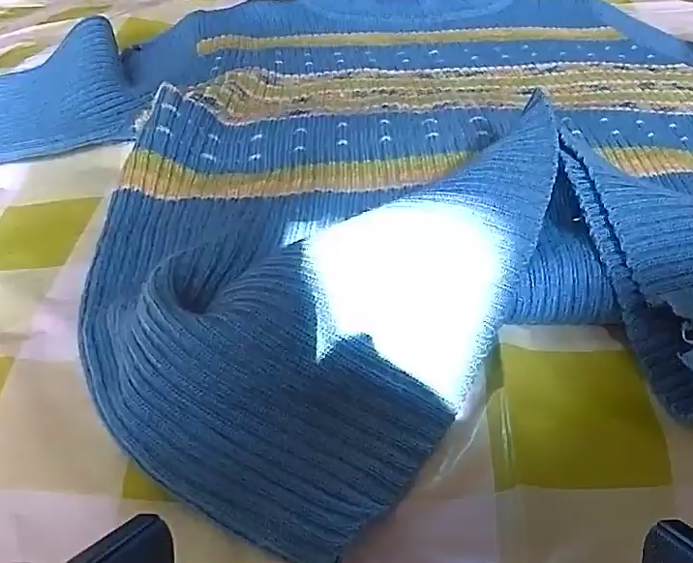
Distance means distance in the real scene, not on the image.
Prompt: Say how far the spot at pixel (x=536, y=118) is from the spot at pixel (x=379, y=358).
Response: Approx. 12.0 cm

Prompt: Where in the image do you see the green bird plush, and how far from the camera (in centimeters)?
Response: Not found

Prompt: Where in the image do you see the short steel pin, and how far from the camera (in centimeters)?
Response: Not in the image

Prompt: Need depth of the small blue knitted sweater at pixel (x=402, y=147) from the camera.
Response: Approx. 33.3 cm

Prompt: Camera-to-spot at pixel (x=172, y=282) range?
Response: Approx. 23.1 cm

